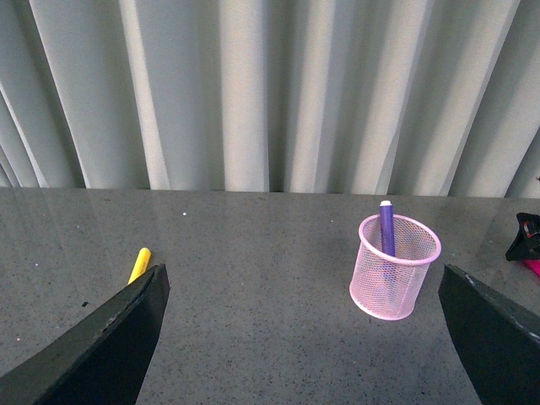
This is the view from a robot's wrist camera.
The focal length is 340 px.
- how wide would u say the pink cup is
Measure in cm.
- 7.6 centimeters
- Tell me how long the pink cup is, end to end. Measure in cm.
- 12.5 centimeters
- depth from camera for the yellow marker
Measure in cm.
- 45.4 centimeters
